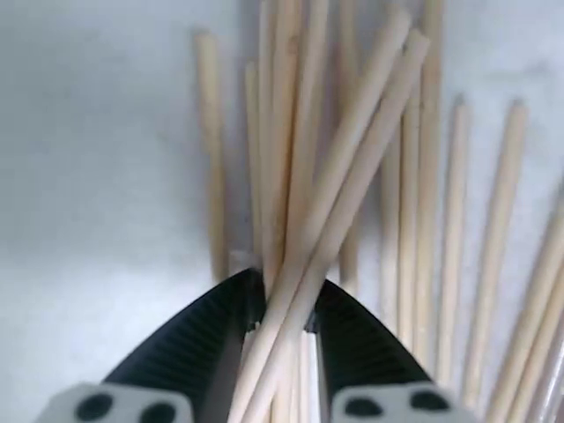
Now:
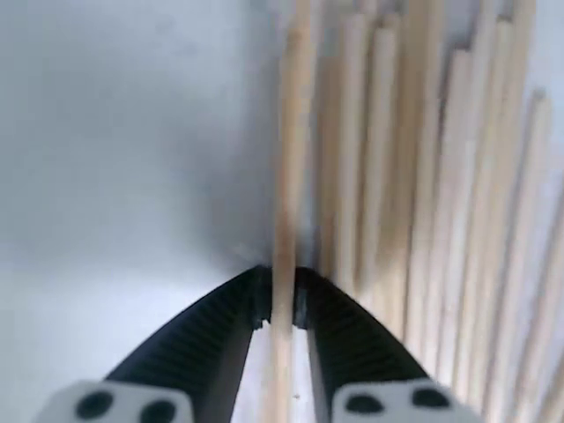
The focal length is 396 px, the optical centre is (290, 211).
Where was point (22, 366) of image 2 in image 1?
out of view
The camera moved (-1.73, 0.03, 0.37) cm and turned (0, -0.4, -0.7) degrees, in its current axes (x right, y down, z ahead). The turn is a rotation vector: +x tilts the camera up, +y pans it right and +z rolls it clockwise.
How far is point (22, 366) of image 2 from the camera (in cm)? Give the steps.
Same point in image 1: out of view, so can't triangulate
Depth ≈ 12.6 cm
